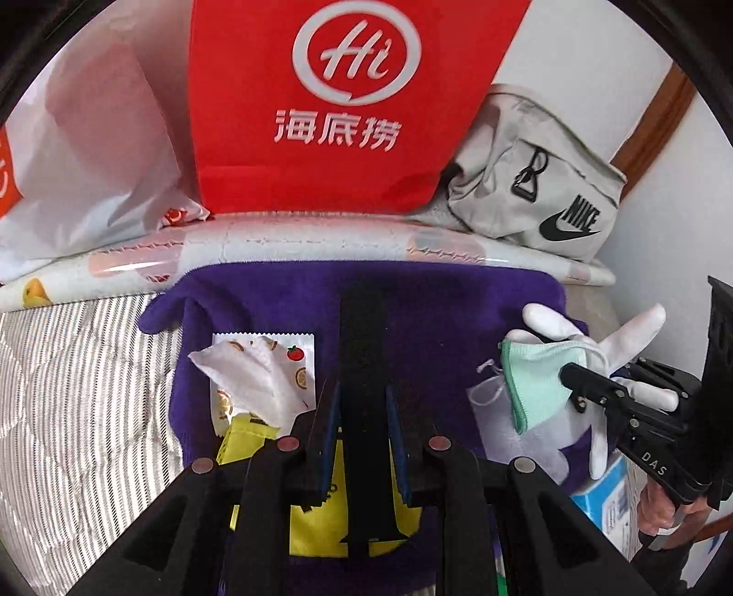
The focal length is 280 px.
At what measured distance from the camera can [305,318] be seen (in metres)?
0.180

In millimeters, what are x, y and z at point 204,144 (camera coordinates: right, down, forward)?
(-120, -133, 160)

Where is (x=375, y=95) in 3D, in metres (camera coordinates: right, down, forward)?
(0.010, -0.158, 0.154)

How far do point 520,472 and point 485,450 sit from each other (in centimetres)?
13.7

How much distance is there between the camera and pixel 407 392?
11.0cm

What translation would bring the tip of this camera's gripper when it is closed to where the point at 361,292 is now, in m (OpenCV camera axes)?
(0.000, -0.048, 0.017)

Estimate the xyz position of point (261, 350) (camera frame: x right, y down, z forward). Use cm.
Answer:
(-5.7, 1.9, 15.2)

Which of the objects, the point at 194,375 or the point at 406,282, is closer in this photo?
the point at 194,375

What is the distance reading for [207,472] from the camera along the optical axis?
0.206 ft

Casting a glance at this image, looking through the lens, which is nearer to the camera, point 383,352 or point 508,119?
point 383,352

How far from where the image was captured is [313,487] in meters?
0.066

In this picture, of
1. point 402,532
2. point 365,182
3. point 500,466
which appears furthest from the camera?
point 365,182

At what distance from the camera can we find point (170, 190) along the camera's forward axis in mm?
178

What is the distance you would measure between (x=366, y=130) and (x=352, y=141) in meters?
0.014

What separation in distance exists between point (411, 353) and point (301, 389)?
85mm

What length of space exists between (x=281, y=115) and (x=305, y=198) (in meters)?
0.083

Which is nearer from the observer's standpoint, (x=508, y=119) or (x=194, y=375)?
(x=194, y=375)

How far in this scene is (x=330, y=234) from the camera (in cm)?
19.4

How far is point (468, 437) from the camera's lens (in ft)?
0.594

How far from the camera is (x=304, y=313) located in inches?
7.05

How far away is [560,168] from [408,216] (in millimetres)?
192

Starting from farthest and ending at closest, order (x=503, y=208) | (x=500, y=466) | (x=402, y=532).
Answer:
1. (x=503, y=208)
2. (x=402, y=532)
3. (x=500, y=466)

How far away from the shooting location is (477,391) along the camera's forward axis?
19.5cm

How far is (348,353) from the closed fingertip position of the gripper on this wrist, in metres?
0.019

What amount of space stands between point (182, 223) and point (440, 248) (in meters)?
0.218

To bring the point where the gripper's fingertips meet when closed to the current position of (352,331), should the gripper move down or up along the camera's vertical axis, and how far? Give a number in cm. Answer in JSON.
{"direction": "up", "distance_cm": 2.8}

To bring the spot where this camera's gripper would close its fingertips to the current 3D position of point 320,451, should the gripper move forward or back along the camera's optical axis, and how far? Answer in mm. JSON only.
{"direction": "back", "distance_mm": 54}
